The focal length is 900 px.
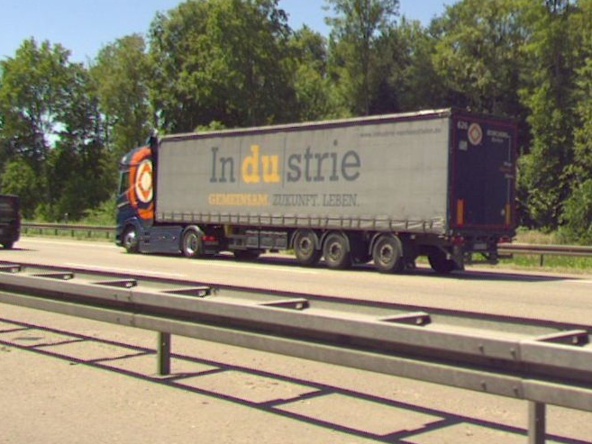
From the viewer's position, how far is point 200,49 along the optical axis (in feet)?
225

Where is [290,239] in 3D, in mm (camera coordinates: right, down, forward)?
(-99, 479, 26148)

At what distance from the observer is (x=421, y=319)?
1241 centimetres

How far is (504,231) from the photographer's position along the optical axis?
19.9 m

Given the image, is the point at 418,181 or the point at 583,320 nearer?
the point at 583,320

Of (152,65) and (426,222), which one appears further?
(152,65)

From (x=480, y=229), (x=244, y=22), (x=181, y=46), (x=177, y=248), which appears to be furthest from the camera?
(x=181, y=46)

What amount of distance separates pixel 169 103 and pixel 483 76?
3184 centimetres

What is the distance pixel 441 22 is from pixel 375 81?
15.4 metres

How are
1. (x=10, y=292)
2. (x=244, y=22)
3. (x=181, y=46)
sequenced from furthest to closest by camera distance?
1. (x=181, y=46)
2. (x=244, y=22)
3. (x=10, y=292)

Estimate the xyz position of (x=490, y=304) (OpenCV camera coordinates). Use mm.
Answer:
(3263, 1377, 14907)

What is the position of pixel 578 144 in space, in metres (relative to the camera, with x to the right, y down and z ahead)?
(6.79, -1.82, 20.99)

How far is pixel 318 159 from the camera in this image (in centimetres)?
2520

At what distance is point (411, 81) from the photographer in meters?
71.7

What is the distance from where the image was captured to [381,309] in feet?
44.9

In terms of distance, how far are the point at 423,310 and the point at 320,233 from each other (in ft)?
38.6

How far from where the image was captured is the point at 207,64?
235 ft

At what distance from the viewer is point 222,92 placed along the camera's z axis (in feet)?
262

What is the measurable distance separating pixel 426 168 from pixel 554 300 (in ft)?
21.7

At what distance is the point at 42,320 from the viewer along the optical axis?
12.5 metres

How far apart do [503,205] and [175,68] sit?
205ft

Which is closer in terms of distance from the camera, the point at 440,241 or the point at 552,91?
the point at 440,241

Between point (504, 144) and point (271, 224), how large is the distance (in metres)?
8.78
